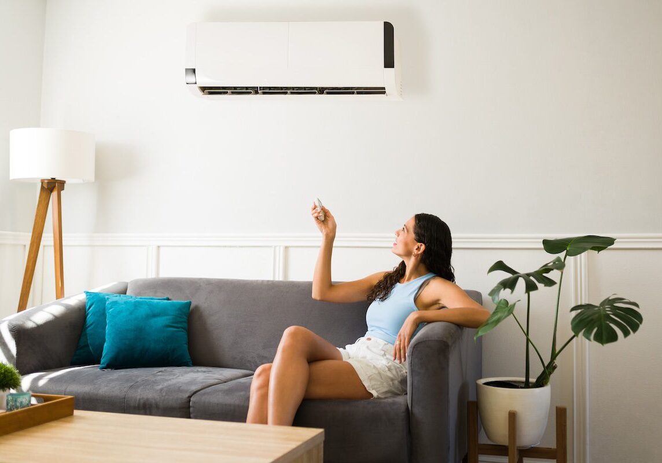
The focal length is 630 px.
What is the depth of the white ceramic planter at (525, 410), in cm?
218.4
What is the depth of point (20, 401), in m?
1.580
